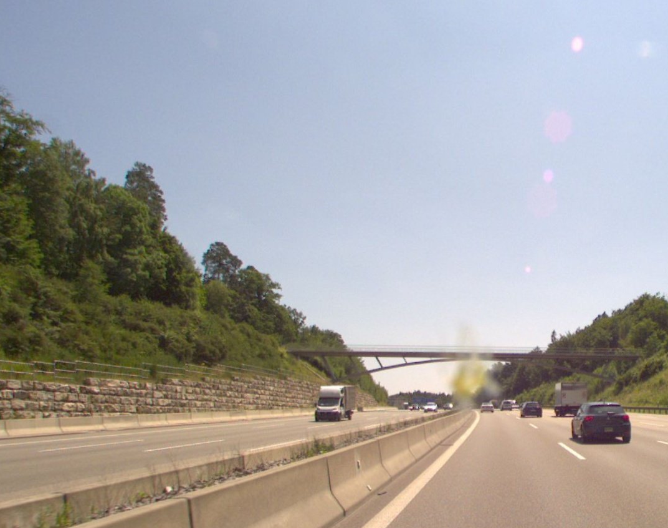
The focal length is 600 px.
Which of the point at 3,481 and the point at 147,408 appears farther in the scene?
the point at 147,408

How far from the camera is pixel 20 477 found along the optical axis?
14802mm

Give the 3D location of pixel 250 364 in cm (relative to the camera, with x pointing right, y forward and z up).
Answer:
(-982, 8113, -1271)

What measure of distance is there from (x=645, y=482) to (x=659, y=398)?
218 feet

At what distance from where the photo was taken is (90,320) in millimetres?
56871

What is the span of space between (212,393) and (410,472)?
172 ft

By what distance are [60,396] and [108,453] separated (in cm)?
2323

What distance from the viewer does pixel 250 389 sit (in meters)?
72.5

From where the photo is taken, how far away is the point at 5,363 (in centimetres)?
4362

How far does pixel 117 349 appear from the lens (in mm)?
56306

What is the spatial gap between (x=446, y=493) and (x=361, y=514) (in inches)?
83.2

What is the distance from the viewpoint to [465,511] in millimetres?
7667

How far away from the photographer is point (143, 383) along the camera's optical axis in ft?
173

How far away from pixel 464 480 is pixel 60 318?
48.3m

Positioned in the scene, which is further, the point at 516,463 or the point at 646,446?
the point at 646,446

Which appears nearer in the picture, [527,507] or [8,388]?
[527,507]

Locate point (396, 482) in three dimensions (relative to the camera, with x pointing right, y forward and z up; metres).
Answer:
(1.12, 10.86, -3.95)

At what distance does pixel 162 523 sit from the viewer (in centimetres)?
436

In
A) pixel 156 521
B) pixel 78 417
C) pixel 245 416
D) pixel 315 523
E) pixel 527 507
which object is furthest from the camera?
pixel 245 416

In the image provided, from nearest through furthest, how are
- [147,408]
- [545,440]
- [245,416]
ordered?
1. [545,440]
2. [147,408]
3. [245,416]

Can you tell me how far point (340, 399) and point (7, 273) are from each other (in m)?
25.4

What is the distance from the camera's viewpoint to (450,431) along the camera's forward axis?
25796 mm

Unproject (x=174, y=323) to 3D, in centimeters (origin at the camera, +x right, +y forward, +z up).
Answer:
(-1596, 7143, -677)
